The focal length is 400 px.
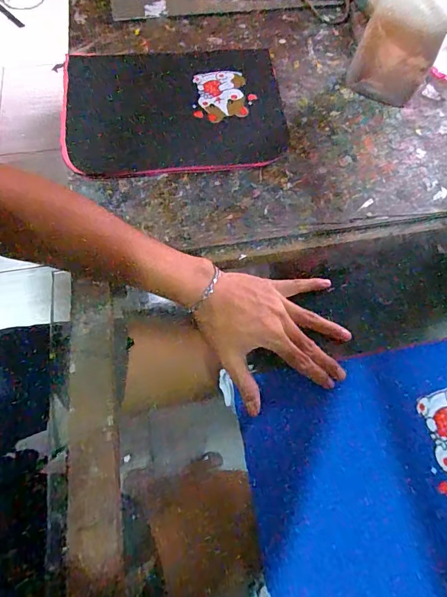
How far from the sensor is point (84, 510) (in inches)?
17.32

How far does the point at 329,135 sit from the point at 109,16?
39.5 cm

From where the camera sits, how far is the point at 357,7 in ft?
1.85

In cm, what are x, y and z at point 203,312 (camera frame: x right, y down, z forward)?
(-1.9, 0.8, 40.6)

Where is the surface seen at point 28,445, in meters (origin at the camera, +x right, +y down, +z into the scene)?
(-0.199, 0.140, 0.447)

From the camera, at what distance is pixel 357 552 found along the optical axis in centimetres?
40.5

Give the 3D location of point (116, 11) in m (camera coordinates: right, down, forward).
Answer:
(-0.170, -0.455, 0.546)

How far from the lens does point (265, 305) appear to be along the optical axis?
413mm

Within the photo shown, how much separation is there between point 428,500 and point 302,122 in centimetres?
45.3

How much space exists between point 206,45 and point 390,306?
46.9 cm

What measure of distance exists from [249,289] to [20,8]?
1565 millimetres

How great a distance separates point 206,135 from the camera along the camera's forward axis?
0.52 meters

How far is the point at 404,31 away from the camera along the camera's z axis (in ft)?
1.42

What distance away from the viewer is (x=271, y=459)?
436 millimetres

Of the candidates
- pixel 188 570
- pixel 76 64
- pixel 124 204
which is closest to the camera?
pixel 188 570

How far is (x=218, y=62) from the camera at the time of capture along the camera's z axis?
1.779ft

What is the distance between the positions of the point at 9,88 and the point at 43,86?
0.434 ft

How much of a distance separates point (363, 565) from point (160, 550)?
183mm

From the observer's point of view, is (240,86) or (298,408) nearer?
(298,408)

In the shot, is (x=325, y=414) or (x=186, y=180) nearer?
(x=325, y=414)

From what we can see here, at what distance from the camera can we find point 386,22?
16.95 inches

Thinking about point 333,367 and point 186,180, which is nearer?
point 333,367

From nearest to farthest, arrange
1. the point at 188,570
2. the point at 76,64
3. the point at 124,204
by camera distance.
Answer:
the point at 188,570
the point at 124,204
the point at 76,64
